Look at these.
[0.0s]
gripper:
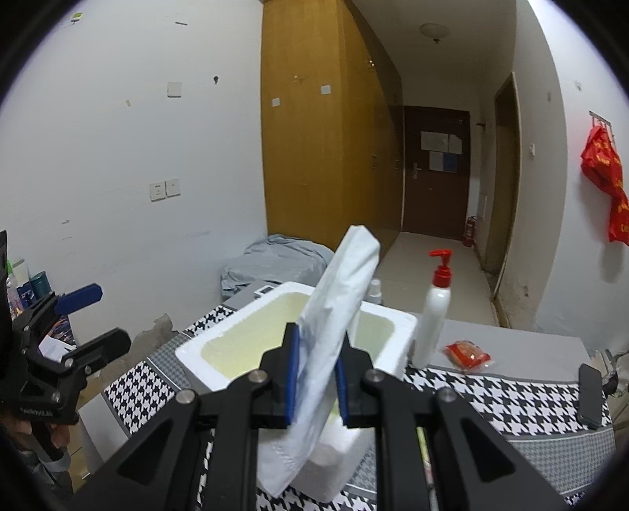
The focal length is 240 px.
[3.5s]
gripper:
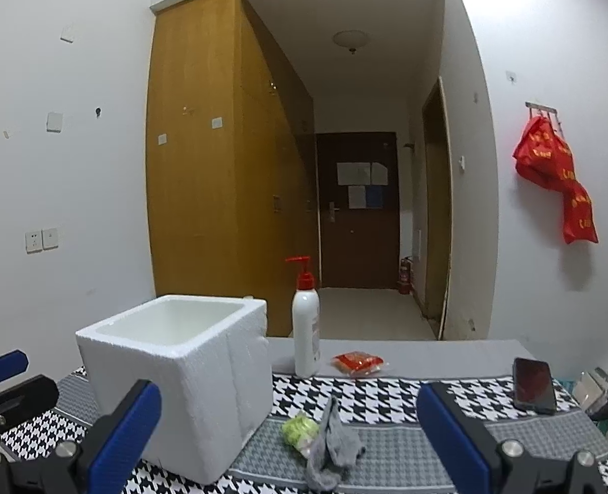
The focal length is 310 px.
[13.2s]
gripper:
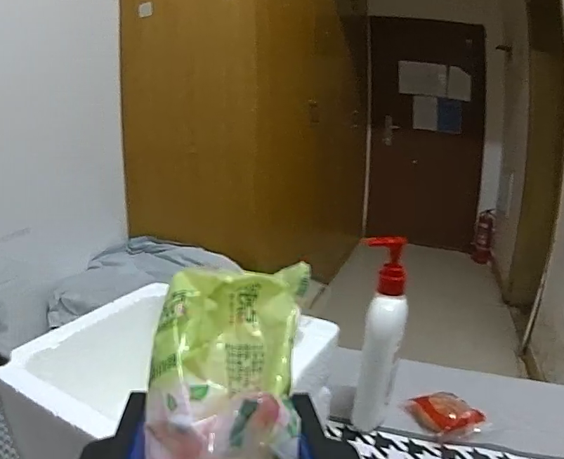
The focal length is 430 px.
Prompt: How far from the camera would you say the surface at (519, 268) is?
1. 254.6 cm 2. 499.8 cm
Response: 1

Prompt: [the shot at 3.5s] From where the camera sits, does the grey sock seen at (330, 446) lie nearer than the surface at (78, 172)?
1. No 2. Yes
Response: 2

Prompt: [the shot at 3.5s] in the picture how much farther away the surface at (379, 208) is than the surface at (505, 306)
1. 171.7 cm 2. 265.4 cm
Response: 2

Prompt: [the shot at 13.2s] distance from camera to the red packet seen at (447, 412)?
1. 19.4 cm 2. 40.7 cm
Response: 2

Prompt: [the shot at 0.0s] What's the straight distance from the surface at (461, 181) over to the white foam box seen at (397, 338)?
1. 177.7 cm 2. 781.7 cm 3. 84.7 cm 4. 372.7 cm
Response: 4

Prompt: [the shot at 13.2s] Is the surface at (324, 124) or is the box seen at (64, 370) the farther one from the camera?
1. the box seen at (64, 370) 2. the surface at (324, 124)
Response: 2

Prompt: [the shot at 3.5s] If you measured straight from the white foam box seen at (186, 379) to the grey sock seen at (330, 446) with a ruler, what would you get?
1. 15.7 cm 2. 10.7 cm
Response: 1

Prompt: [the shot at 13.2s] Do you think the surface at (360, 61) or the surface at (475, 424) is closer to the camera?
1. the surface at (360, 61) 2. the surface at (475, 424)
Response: 2

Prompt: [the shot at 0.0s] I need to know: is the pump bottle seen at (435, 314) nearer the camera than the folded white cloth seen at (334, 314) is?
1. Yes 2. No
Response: 2

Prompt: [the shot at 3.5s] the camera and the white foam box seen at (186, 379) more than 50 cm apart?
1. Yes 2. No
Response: 2

